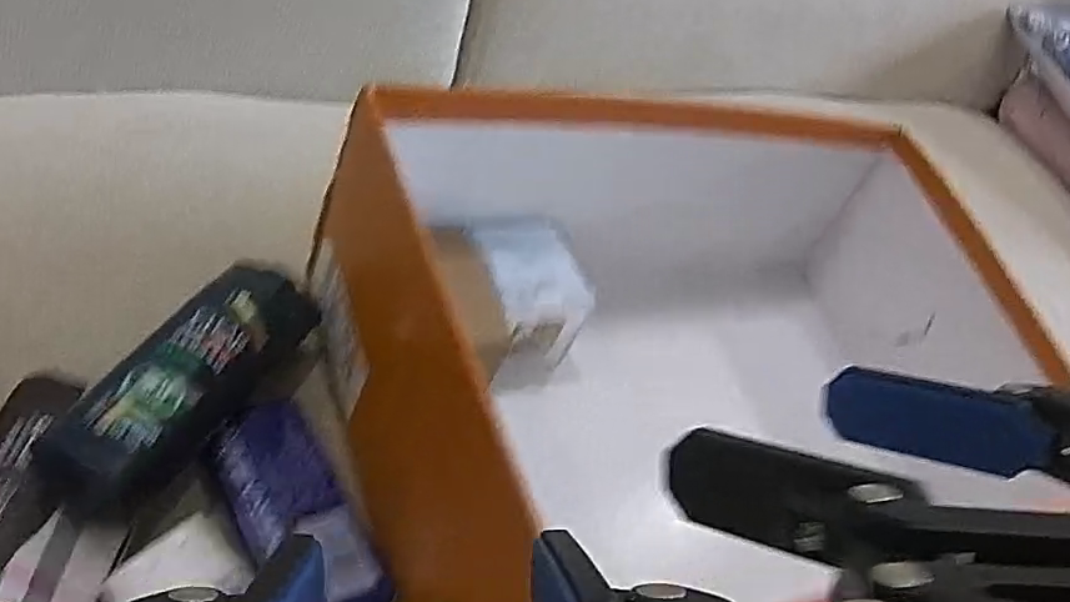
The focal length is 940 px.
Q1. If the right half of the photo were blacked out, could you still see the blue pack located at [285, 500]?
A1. Yes

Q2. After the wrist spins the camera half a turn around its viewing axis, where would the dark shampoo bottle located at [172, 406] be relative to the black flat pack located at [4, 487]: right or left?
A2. Left

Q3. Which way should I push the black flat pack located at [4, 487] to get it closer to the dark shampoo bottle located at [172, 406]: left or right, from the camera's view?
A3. Right

